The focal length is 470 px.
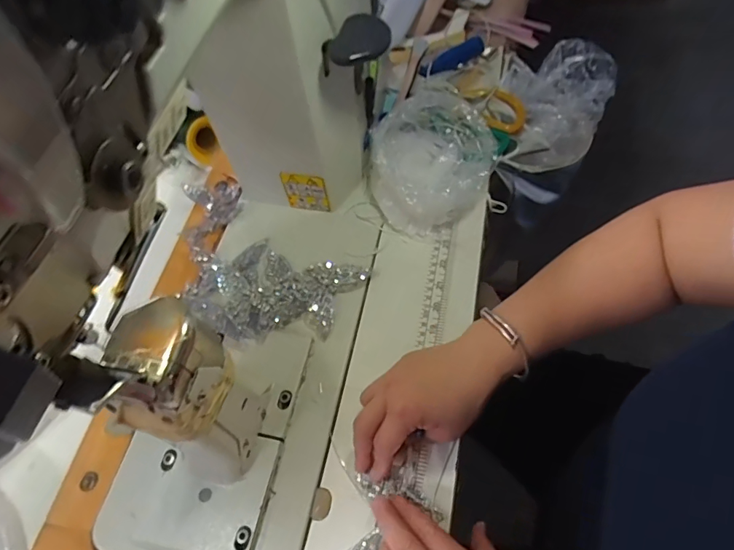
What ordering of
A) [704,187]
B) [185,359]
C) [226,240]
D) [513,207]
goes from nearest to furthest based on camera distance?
[185,359]
[704,187]
[226,240]
[513,207]

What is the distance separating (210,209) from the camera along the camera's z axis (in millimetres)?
552

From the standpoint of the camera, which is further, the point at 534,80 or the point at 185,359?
the point at 534,80

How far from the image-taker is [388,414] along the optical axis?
0.36 m

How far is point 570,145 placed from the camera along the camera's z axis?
1.957 feet

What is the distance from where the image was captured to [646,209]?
0.38 meters

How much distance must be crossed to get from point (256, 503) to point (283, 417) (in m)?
0.07

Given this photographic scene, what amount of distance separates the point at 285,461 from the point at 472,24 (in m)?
0.65

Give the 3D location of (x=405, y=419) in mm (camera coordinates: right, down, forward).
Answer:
(29, 109, 349)

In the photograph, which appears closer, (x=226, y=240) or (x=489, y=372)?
(x=489, y=372)

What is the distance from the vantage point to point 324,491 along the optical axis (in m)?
0.40

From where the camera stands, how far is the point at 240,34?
36.9 cm

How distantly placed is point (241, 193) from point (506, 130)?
1.074 ft

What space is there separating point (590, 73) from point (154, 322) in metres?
0.54

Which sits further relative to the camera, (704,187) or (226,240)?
(226,240)

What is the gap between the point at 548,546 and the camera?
0.54m

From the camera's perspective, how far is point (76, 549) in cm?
39.5

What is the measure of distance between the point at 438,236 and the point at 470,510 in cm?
36.5

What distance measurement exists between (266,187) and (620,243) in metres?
0.37

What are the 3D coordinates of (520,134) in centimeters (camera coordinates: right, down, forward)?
(18.6, -17.0, 55.6)

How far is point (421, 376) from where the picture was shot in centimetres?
36.3

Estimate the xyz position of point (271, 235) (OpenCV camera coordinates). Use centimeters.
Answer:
(-11.4, -4.8, 56.4)

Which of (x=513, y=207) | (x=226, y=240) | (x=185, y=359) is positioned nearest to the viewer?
(x=185, y=359)
